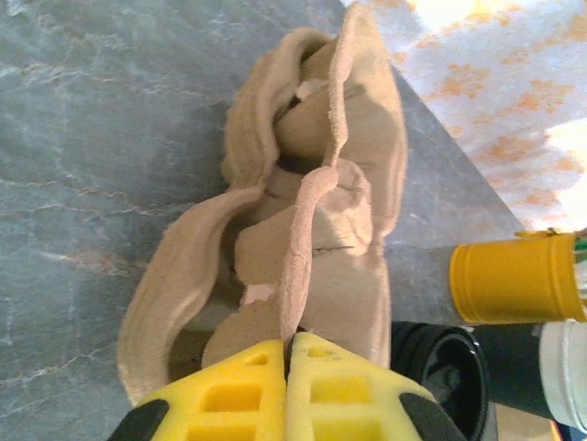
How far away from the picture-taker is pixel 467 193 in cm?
47.4

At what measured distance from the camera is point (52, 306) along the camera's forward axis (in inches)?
6.20

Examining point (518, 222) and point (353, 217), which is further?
point (518, 222)

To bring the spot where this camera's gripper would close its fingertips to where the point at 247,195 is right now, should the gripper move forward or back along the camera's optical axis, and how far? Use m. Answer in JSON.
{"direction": "forward", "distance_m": 0.060}

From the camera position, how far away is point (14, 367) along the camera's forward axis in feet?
0.48

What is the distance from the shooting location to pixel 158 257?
0.14 metres

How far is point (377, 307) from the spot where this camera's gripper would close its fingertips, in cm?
5.7

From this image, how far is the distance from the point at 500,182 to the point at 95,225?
1.905 ft

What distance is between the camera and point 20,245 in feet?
0.50

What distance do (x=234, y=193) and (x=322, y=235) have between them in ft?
0.13

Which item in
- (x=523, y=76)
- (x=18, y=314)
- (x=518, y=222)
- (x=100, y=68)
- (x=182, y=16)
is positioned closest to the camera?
(x=18, y=314)

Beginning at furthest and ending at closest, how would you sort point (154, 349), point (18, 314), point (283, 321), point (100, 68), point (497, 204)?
1. point (497, 204)
2. point (100, 68)
3. point (18, 314)
4. point (154, 349)
5. point (283, 321)

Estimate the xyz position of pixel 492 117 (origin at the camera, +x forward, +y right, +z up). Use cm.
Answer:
(46.3, 26.3, 13.5)

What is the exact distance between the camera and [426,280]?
36.9 centimetres

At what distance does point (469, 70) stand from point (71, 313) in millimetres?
450

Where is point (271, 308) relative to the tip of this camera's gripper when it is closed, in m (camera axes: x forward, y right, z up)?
(0.018, -0.006, 0.008)

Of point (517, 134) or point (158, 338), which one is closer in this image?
point (158, 338)

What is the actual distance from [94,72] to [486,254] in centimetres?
39.0

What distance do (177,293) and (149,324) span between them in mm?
14

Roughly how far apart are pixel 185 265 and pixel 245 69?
0.563 ft

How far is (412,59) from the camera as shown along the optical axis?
1.358ft

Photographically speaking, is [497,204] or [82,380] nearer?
[82,380]

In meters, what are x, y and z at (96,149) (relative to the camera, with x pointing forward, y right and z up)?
(0.179, -0.096, 0.036)

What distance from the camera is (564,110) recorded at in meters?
0.43

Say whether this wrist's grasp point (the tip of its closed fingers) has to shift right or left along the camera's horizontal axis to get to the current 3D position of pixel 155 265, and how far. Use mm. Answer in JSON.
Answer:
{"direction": "left", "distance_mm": 53}

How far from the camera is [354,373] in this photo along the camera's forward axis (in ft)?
0.23

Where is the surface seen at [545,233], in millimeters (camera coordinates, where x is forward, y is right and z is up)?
(360, 258, -13)
